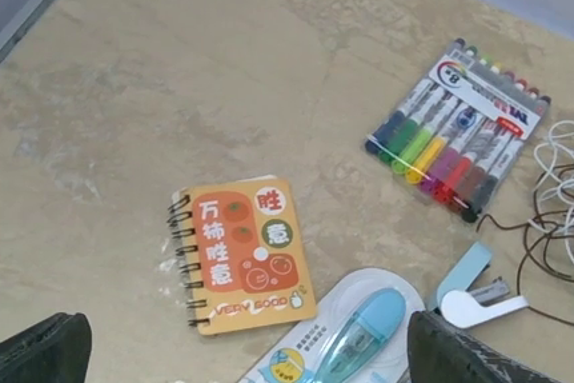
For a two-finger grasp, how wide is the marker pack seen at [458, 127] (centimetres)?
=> Maybe 9.7 cm.
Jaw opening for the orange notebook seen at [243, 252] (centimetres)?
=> About 8.5 cm.
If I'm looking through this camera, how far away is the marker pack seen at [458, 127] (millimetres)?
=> Looks like 445 mm.
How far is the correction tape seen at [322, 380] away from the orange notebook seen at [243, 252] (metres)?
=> 0.099 m or so.
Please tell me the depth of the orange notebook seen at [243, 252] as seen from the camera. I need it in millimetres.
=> About 389 mm from the camera.
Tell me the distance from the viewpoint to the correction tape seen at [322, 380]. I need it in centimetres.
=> I'd estimate 35.8 cm.
